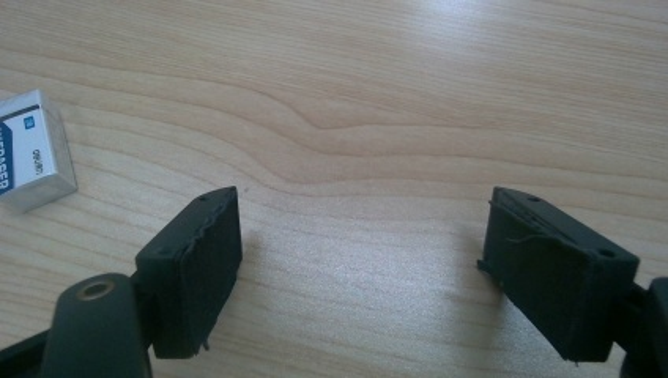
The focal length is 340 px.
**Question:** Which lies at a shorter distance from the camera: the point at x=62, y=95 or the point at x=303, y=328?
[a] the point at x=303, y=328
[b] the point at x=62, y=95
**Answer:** [a]

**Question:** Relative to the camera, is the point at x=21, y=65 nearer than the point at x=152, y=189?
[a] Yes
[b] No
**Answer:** [b]

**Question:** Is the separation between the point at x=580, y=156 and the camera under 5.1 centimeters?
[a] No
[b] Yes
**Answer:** [a]

